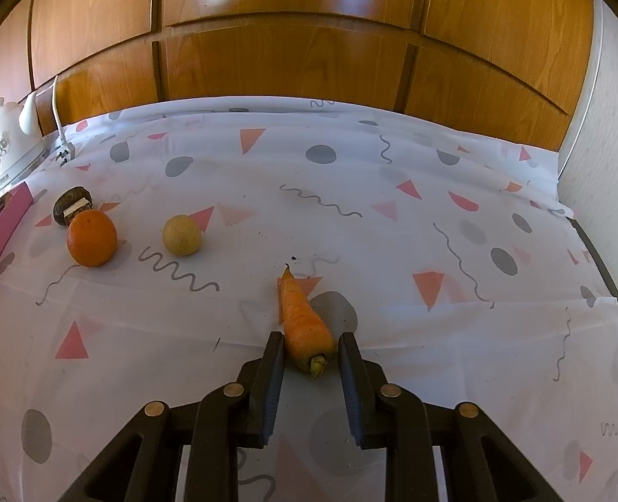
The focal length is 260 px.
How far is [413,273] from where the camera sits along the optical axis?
6.17 inches

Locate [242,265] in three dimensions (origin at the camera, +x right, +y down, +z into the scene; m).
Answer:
(-0.039, 0.008, 0.151)

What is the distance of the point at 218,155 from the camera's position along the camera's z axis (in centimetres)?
23.6

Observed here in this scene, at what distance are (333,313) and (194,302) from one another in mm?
74

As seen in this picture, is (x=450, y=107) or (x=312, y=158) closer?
(x=312, y=158)

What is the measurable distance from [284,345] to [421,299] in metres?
0.09

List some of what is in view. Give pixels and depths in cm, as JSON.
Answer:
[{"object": "carrot", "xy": [302, 318], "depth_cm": 11.4}, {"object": "small yellow fruit", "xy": [181, 235], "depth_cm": 14.4}]

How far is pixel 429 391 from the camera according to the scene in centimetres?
10.3

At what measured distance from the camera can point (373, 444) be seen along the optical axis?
0.196ft

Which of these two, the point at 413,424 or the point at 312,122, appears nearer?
the point at 413,424

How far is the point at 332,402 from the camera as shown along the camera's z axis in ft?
0.33

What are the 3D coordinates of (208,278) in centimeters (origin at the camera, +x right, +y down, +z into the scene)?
(-5.7, 1.5, 14.2)

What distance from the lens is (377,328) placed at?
5.04 inches

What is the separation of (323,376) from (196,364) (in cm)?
5.9

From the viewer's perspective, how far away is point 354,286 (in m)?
0.15

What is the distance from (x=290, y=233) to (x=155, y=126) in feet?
0.96

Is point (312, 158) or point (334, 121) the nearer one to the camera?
point (312, 158)

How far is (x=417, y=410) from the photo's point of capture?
0.06 meters
